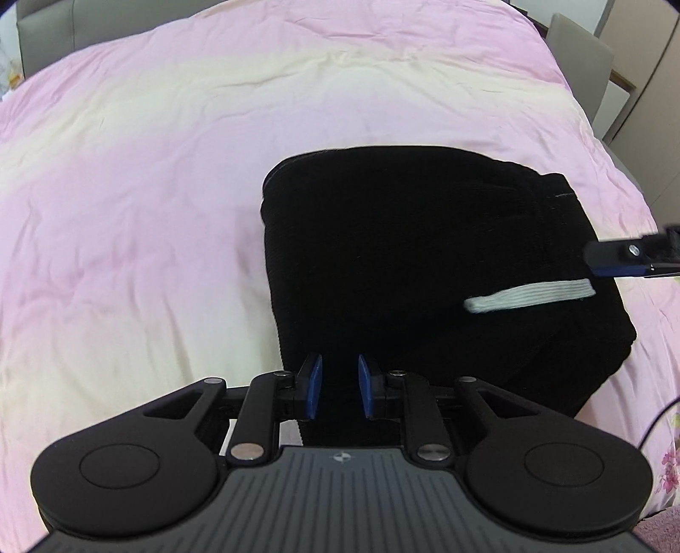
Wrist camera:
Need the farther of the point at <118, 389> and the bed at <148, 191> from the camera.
bed at <148, 191>
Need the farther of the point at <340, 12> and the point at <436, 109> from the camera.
point at <340, 12>
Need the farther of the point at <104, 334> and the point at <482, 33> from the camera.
point at <482, 33>
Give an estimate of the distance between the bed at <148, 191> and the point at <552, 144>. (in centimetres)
60.9
